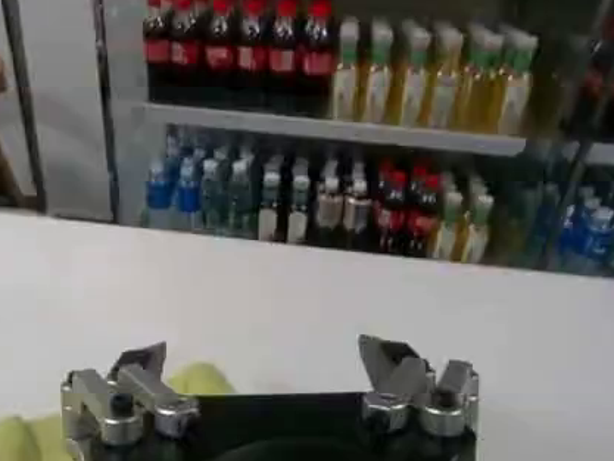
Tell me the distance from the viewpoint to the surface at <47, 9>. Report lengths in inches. Roughly 63 inches
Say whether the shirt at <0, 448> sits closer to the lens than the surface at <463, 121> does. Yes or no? Yes
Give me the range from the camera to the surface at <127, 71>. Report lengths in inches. Roughly 50 inches
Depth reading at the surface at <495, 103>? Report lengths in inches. Roughly 44 inches
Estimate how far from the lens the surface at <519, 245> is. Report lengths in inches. Roughly 46 inches
